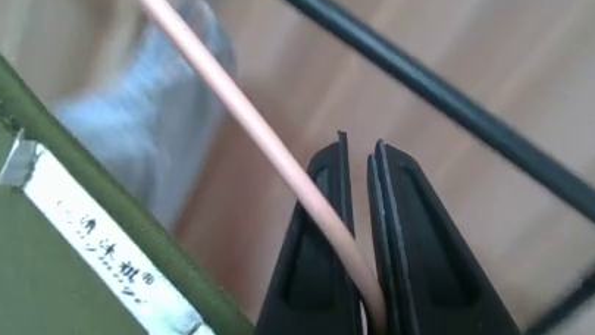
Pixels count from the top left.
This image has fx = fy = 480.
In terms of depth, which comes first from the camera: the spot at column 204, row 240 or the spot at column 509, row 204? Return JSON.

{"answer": "spot at column 509, row 204"}

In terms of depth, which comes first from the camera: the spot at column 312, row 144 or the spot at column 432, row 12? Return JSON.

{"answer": "spot at column 432, row 12"}

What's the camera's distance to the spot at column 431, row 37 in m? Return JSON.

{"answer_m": 0.534}

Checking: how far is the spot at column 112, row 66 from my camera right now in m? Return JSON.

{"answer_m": 0.764}

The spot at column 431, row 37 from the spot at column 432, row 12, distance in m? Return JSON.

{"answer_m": 0.027}

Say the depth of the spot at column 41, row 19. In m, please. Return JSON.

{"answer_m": 0.712}

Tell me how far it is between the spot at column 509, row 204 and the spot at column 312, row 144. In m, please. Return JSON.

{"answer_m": 0.268}

